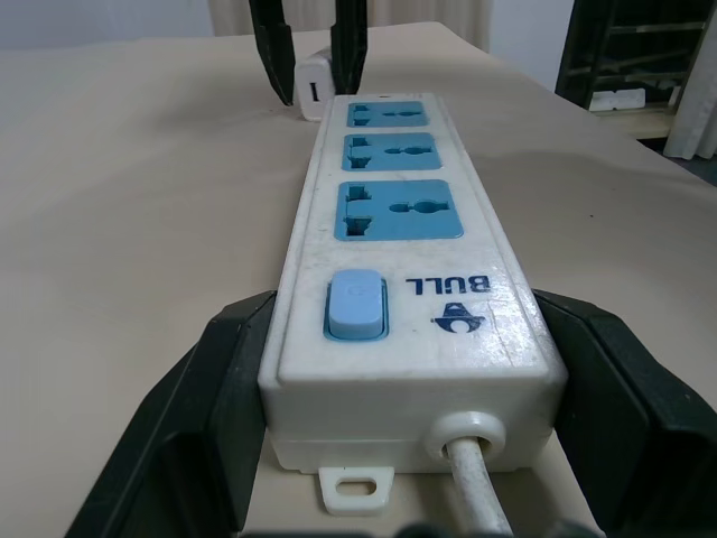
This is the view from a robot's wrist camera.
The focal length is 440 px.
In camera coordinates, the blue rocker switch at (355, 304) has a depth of 85 mm.
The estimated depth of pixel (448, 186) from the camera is 131 mm.
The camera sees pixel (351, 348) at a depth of 81 mm.
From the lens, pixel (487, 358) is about 78 mm away.
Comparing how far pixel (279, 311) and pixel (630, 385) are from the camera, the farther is pixel (279, 311).
